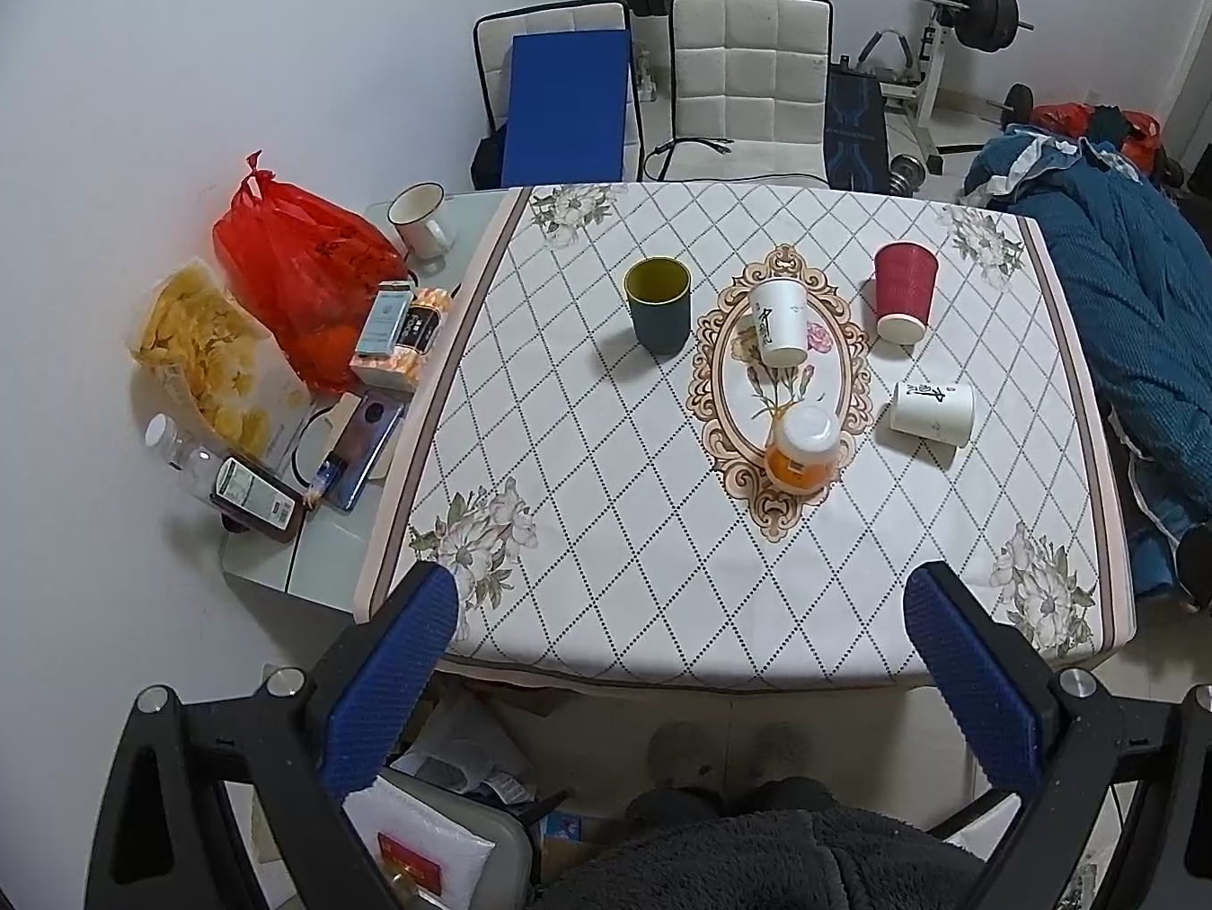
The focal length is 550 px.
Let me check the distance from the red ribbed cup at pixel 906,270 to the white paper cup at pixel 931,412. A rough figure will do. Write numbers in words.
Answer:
Eight inches
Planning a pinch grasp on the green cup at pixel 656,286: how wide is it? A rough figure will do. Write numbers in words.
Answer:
Three inches
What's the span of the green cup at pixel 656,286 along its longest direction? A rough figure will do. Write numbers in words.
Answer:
Five inches
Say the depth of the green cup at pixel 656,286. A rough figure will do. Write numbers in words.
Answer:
Twenty-five inches
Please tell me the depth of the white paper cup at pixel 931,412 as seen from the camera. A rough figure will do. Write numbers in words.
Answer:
Twenty-two inches
